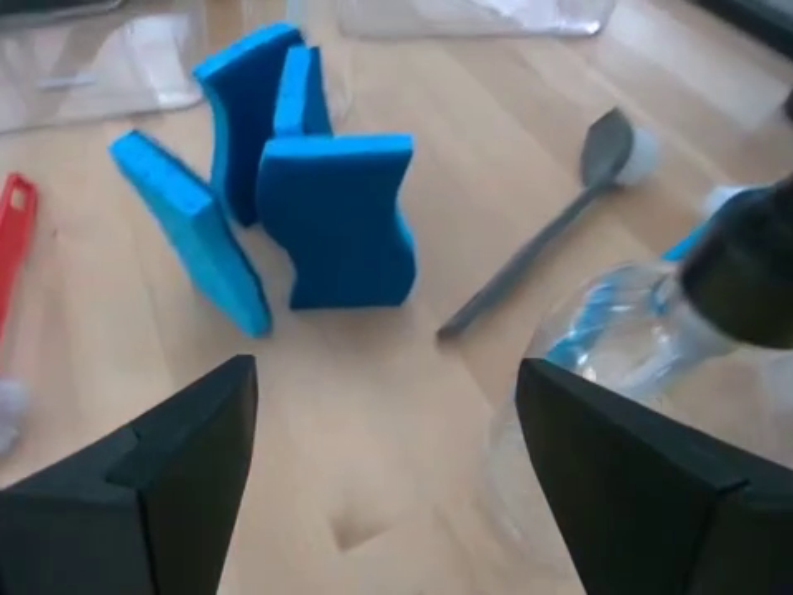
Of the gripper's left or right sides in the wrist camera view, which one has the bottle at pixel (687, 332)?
Right.
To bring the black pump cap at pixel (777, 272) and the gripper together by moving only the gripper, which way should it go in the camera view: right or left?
Right.
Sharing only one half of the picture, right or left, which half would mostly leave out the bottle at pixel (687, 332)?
Left.
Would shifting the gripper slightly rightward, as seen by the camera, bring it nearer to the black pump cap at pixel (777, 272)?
Yes.
